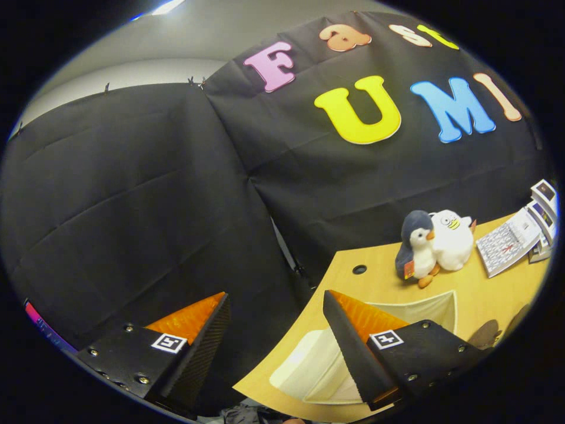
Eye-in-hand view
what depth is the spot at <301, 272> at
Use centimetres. Approx. 114.5 cm.
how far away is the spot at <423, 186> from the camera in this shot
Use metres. Approx. 0.643 m.
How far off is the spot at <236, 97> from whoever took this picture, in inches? Approx. 33.4 in.
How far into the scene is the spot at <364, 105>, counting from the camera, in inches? Approx. 24.6 in.
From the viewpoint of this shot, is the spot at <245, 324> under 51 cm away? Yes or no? No.
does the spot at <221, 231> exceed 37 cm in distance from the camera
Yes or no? Yes.
